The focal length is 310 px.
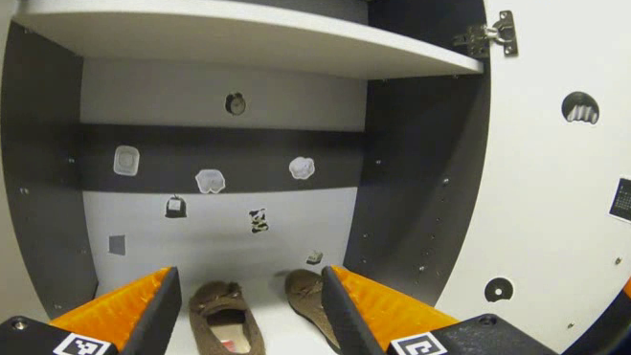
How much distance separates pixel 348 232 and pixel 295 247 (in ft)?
0.38

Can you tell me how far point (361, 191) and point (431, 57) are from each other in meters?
0.34

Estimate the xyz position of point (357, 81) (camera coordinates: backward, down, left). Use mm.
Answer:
(-518, -189, -80)

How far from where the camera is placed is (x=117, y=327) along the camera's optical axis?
3.19 inches

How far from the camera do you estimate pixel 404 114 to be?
47.2cm

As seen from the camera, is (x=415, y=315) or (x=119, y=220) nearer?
(x=415, y=315)

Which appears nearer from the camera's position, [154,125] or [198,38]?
[198,38]

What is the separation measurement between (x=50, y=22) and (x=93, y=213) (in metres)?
0.35

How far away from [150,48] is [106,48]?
2.28 inches

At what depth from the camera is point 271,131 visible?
47.6cm

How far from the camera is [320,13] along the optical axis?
0.45 metres

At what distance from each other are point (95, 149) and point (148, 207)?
132mm

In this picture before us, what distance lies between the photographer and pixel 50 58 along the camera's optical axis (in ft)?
0.66

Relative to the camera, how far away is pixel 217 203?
0.47 metres

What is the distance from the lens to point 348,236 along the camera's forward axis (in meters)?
0.61

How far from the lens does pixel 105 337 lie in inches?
2.88

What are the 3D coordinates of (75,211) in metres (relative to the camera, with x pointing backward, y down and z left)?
(-0.327, 0.069, 0.325)

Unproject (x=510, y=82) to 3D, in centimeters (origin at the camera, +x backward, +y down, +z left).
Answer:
(-30.6, -11.7, -24.9)

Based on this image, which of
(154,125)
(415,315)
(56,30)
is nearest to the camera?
(415,315)

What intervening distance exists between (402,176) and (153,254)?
43.6 cm

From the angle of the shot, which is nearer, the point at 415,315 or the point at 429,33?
the point at 415,315

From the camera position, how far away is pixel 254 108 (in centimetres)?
45.3

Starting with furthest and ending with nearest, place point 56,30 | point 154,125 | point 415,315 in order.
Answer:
point 154,125 → point 56,30 → point 415,315
